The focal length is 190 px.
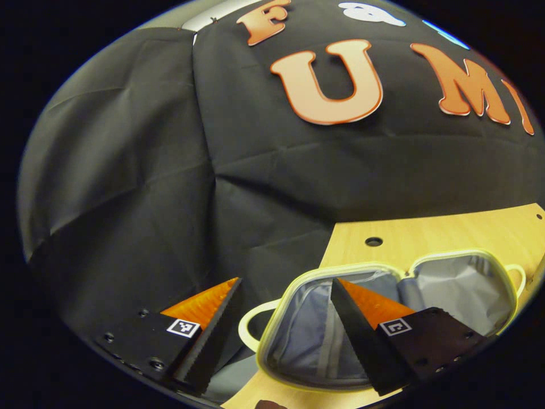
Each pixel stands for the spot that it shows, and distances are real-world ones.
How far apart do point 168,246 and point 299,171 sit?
54.7cm

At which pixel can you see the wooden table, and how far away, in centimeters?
[434,233], 41.9 centimeters

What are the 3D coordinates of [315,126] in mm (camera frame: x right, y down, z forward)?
(123, -261, 478)

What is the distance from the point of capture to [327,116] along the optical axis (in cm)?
44.0

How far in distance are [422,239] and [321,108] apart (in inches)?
21.78

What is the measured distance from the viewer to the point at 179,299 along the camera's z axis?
0.559 m

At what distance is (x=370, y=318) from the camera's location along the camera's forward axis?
2.83 inches

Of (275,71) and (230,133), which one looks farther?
(230,133)

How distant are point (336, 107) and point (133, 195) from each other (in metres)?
0.689

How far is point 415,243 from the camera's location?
0.424 metres

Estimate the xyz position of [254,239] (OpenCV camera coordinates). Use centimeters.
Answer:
(-7.5, 16.3, 73.2)

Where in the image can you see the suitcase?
[311, 326]

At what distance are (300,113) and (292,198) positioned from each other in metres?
0.328

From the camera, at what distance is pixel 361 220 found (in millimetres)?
622

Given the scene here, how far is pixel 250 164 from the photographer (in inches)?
24.02

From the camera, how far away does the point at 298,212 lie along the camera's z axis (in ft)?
2.221

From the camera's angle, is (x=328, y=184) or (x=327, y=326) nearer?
(x=327, y=326)

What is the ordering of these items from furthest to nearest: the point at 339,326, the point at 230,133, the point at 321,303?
the point at 230,133, the point at 321,303, the point at 339,326

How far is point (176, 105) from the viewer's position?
0.531 m
